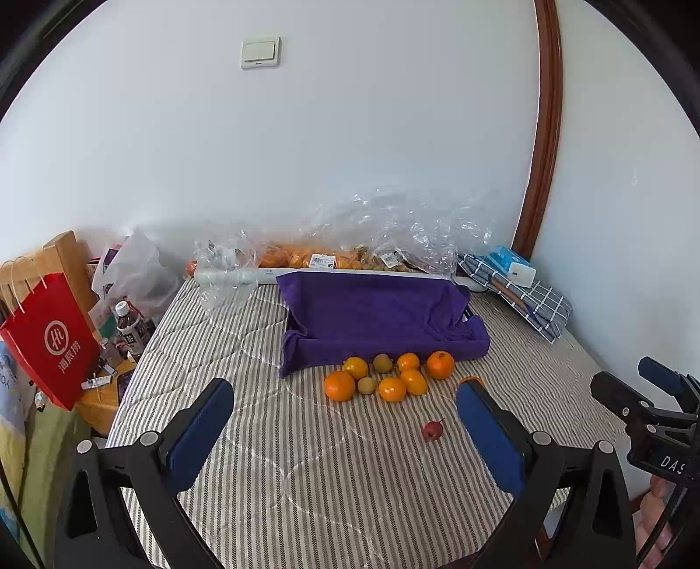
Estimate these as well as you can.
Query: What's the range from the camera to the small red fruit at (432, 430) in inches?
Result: 11
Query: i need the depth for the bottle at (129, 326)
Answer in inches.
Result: 16
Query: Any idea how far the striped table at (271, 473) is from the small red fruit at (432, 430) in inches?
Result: 7
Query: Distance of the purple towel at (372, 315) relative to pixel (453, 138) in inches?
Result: 20
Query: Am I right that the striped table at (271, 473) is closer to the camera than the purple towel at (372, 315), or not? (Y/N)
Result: Y
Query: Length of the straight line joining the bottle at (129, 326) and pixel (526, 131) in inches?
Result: 45
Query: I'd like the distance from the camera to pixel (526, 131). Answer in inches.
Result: 22
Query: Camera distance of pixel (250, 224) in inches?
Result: 25
